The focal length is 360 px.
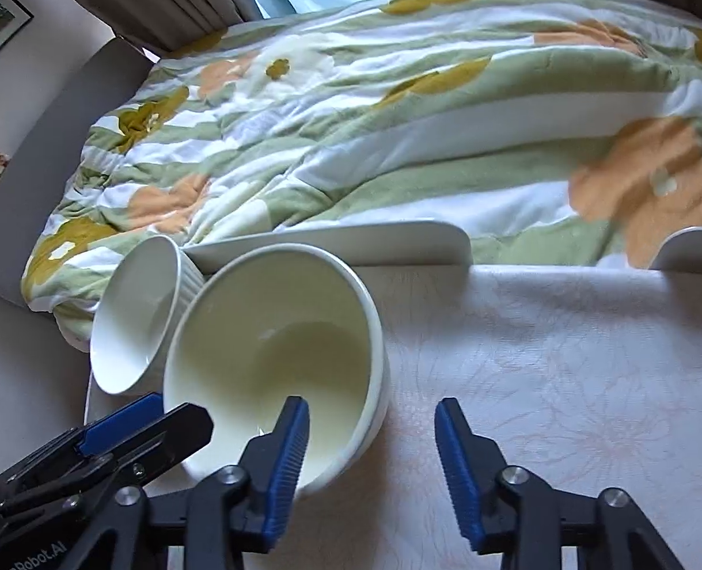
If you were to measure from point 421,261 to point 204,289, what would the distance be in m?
0.112

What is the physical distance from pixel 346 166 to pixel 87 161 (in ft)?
2.798

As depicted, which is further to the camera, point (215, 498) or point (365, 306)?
point (365, 306)

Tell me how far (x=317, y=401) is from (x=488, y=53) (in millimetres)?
624

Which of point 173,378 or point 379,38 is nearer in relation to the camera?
point 173,378

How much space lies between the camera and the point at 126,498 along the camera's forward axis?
0.061 m

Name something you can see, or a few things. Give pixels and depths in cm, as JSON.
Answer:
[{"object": "floral duvet", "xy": [397, 116], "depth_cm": 44.0}, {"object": "white cloth", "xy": [570, 387], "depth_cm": 13.3}, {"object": "cream bowl", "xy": [277, 369], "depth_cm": 18.7}]

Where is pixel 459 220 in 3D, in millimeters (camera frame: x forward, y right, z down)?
(397, 126, -77)

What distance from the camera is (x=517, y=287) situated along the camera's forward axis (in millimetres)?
159

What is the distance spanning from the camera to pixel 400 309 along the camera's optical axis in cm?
18.1

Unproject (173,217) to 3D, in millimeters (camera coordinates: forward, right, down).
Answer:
(663, -369, -147)

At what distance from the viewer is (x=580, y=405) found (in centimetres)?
12.8

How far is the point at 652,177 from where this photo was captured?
31.0 centimetres

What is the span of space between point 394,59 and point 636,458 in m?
0.732

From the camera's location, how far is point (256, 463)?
83mm

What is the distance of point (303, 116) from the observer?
24.33 inches

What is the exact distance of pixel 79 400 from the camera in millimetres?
931

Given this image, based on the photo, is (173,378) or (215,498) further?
(173,378)
